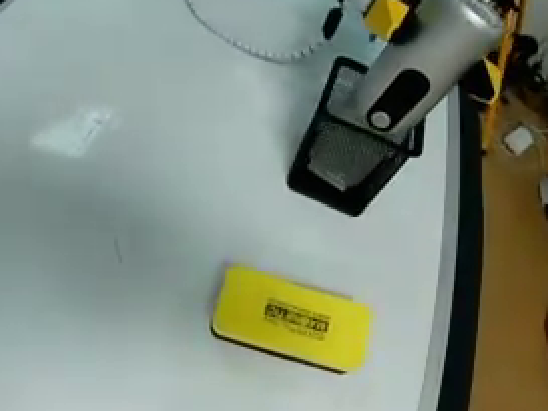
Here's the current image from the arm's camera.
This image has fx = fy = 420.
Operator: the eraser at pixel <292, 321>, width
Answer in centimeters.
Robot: approx. 5.3 cm
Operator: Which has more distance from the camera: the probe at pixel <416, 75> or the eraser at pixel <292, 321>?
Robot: the eraser
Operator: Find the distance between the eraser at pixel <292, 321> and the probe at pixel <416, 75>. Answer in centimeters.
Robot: approx. 17.9 cm
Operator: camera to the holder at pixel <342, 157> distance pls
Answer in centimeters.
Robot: approx. 30.7 cm
